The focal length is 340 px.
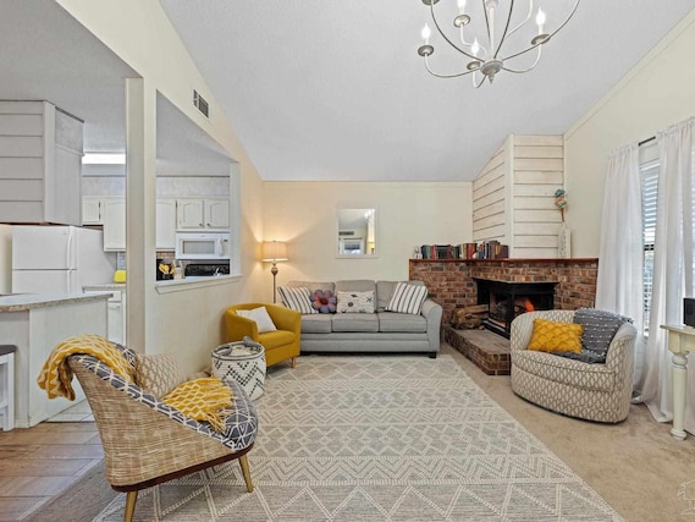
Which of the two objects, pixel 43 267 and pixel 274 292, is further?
pixel 274 292

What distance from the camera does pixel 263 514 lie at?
5.69 ft

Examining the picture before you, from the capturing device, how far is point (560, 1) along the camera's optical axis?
8.58 feet

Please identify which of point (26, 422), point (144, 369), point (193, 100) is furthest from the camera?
point (193, 100)

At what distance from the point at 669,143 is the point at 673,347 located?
1.64 m

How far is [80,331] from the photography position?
10.1 ft

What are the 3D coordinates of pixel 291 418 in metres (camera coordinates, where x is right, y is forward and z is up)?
(-0.45, 2.76, -1.26)

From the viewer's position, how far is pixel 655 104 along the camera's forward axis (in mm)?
2969

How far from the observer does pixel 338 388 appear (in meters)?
3.38

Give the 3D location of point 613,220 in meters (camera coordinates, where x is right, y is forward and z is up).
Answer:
(2.60, 3.28, 0.39)

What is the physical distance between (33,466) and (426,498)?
237 centimetres

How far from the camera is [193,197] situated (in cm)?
520

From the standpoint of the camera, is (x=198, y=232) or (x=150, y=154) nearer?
(x=150, y=154)

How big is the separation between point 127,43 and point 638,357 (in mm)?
4902

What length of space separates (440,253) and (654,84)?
311 centimetres

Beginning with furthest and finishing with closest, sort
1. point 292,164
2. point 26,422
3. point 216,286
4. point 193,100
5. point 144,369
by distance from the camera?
point 292,164, point 216,286, point 193,100, point 26,422, point 144,369

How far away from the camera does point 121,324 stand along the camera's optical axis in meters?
4.30

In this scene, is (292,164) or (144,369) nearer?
(144,369)

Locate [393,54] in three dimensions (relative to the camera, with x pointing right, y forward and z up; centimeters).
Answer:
(43, 317, 192)

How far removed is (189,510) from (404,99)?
3.90 meters

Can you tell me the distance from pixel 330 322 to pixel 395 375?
45.1 inches

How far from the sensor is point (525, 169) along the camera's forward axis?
4238mm

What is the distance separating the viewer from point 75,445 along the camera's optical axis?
239 cm
